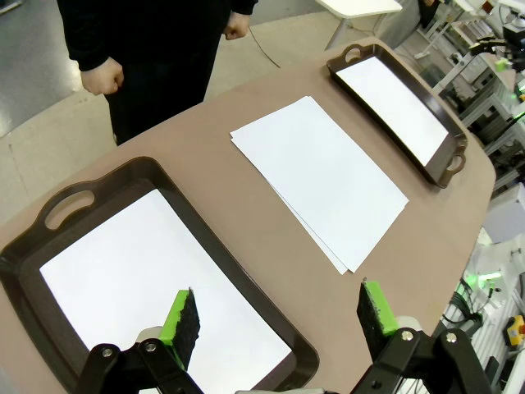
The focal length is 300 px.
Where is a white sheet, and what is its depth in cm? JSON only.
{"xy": [325, 176], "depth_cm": 50.9}
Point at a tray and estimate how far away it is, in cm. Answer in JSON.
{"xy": [447, 162], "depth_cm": 63.4}
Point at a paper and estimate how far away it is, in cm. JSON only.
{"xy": [390, 98], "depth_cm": 66.1}
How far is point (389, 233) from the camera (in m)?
0.502
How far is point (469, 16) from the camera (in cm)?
235.6
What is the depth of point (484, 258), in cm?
68.9
